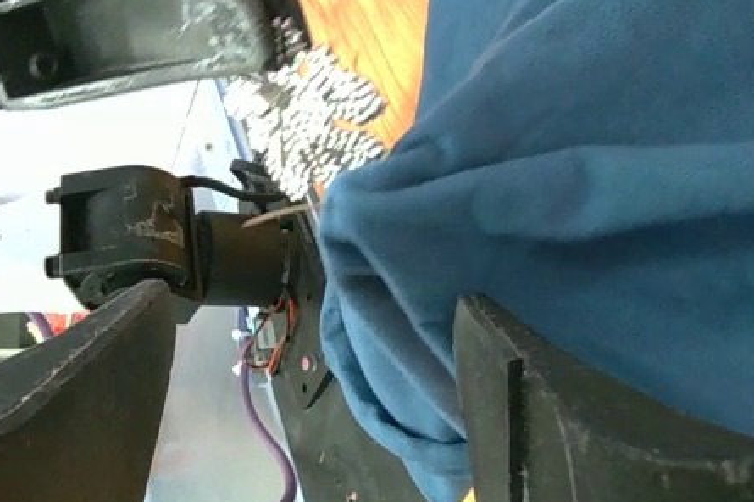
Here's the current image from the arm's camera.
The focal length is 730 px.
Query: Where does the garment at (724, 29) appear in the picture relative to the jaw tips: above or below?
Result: In the picture, the garment at (724, 29) is above the jaw tips.
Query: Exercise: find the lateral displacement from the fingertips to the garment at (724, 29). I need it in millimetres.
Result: Something like 88 mm to the right.
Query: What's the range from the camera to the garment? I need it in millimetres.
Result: Around 154 mm.
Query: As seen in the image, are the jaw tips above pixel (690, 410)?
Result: Yes.
